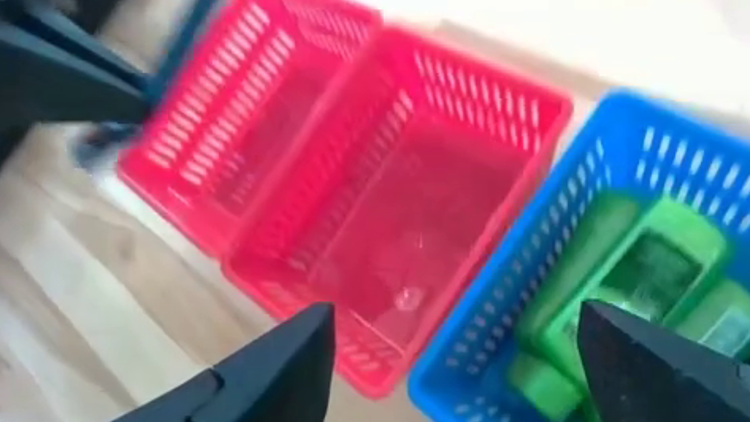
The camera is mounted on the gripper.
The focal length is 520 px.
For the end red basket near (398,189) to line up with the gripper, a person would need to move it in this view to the right.
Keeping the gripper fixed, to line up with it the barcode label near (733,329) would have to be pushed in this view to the left.
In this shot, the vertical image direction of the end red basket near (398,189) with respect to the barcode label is up.
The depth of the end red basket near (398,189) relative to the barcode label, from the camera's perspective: farther.
